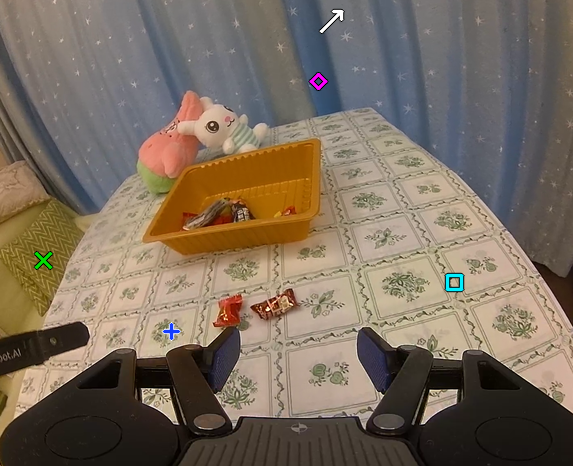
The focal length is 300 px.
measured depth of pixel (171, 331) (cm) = 36.2
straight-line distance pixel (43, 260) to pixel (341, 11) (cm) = 143.2
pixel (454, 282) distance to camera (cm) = 30.5
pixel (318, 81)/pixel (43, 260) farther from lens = pixel (43, 260)
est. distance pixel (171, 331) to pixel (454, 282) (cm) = 35.1
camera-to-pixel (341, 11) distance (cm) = 66.6
